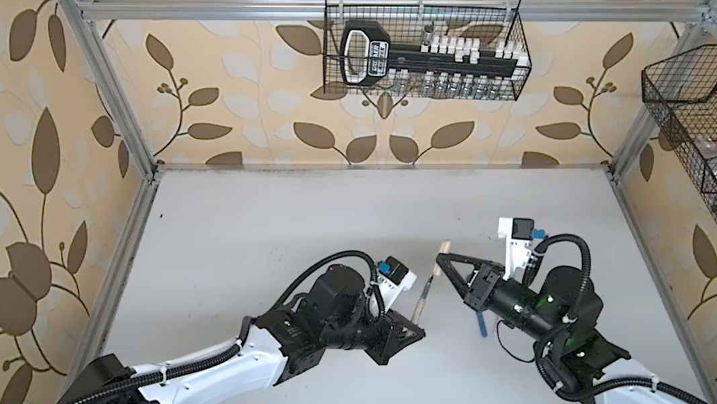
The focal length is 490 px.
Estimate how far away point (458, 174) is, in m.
1.214
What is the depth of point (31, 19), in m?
0.847
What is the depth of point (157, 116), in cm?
114.6
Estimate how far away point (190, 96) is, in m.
1.111
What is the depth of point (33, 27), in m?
0.847
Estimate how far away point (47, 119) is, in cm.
88.0
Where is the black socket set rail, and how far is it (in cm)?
(445, 65), 83.5 cm
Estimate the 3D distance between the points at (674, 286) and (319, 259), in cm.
80.3
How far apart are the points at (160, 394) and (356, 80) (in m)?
0.609
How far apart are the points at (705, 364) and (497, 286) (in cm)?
57.5
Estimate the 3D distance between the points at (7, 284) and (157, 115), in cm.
50.8
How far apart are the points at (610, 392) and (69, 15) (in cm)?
107.7
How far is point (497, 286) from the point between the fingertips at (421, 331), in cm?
15.7
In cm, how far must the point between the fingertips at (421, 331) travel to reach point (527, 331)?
17.6
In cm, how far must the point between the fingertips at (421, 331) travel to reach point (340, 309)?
19.6
